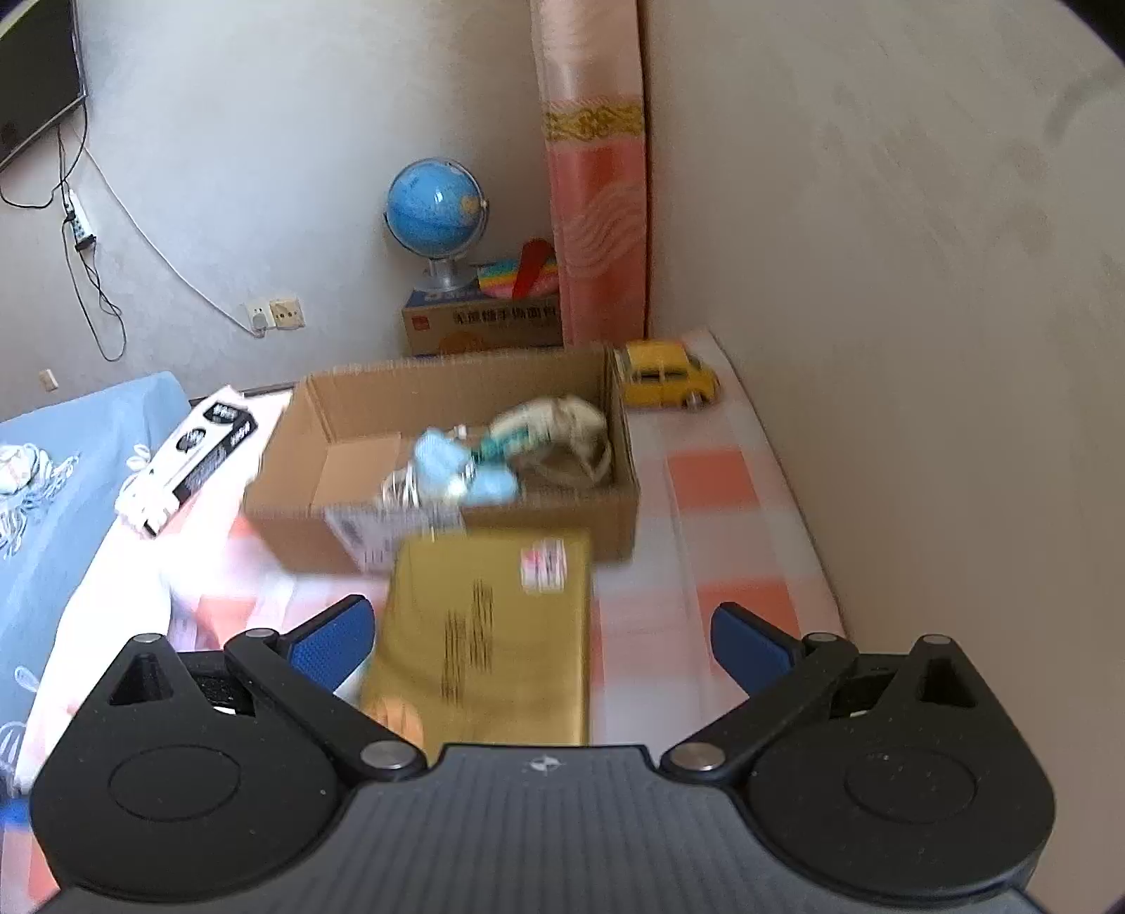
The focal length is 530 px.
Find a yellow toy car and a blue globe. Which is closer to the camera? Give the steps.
Yellow toy car: pixel (669, 373), depth ≈ 38.9 cm
Blue globe: pixel (434, 209), depth ≈ 89.2 cm
Depths: 38.9 < 89.2
Closer: yellow toy car
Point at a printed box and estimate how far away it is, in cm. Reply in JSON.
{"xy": [484, 326], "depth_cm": 102.4}
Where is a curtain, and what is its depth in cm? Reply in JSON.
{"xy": [595, 175], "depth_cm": 66.9}
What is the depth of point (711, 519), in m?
0.322
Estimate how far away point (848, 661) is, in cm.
7.4
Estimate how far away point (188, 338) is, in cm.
124.4
